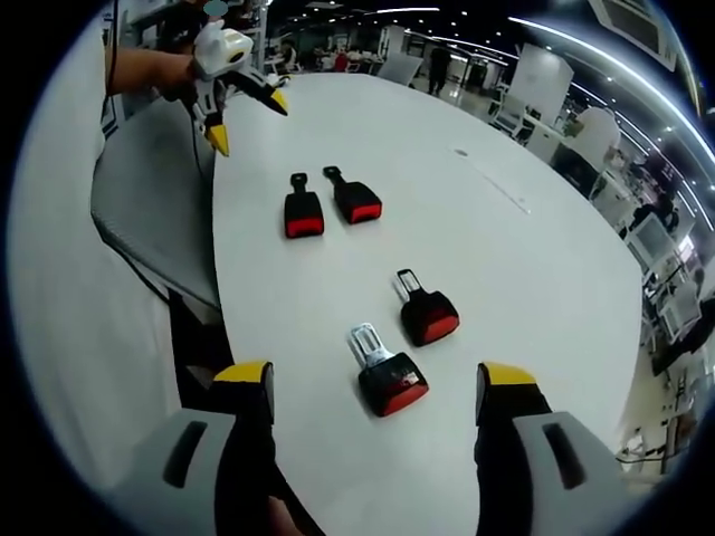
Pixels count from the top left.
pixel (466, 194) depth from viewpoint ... 45.3 centimetres.
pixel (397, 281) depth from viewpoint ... 28.1 centimetres.
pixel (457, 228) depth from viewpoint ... 37.1 centimetres.
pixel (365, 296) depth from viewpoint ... 26.2 centimetres.
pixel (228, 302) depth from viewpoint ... 22.9 centimetres.
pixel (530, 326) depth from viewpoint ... 26.4 centimetres.
